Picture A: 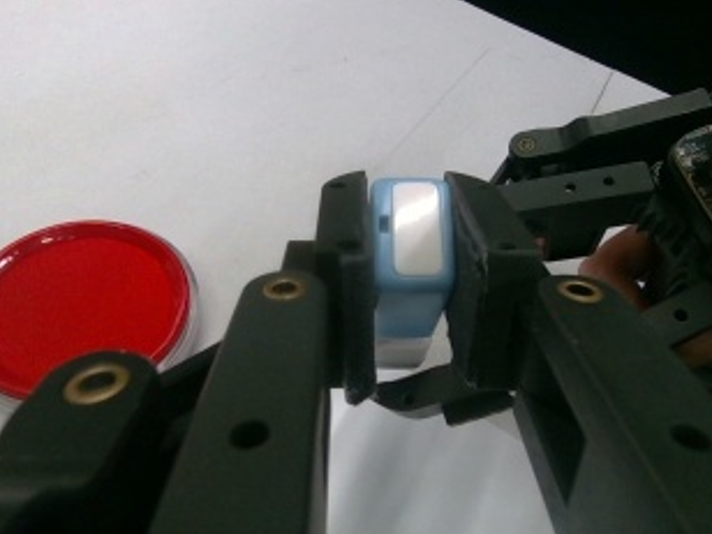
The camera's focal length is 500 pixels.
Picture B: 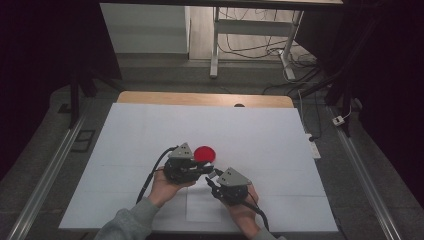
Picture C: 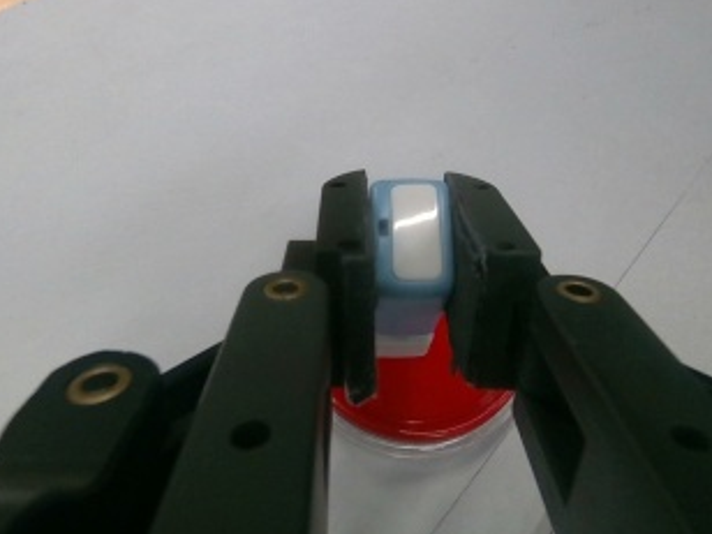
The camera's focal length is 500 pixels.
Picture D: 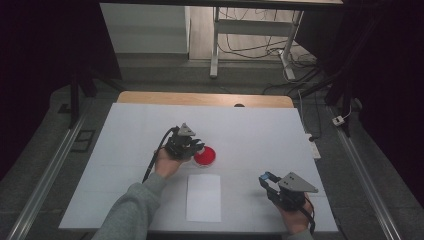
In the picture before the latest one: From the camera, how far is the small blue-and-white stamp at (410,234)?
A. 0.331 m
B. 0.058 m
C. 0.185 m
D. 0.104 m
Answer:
D
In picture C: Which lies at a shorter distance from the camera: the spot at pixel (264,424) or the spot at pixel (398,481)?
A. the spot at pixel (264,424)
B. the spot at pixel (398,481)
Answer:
A
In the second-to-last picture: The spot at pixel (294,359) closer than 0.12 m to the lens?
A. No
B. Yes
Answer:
B
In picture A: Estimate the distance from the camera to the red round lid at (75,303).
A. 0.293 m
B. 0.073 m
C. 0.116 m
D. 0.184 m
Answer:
D
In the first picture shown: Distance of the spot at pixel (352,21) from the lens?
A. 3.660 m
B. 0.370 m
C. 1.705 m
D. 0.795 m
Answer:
B
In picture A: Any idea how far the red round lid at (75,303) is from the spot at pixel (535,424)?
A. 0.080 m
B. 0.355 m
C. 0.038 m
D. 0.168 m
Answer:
D
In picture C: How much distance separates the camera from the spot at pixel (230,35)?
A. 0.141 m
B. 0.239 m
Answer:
B
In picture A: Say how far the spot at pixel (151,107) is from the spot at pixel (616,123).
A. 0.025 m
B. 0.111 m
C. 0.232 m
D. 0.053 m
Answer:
C
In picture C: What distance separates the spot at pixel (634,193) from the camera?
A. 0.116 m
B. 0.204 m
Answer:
B
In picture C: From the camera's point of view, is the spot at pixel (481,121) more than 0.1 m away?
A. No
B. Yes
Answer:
B
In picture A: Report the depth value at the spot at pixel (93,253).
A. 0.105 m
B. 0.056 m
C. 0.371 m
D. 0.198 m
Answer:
D
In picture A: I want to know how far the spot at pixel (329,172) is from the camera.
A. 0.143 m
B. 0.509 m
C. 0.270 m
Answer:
C
